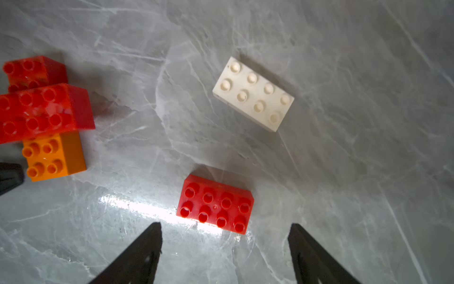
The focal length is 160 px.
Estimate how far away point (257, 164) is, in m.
0.159
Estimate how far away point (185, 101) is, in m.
0.155
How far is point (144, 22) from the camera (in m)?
0.150
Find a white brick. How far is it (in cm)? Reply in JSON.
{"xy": [253, 95], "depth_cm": 13.5}
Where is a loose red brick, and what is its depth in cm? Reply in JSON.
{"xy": [216, 204], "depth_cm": 14.0}
